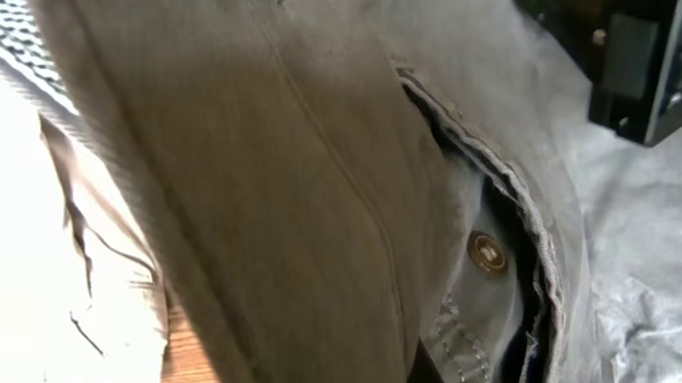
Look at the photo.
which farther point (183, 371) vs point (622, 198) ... Point (183, 371)
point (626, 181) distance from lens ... 23.4 centimetres
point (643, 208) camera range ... 23.5 centimetres
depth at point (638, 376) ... 25.5 centimetres
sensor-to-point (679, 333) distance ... 24.4 centimetres
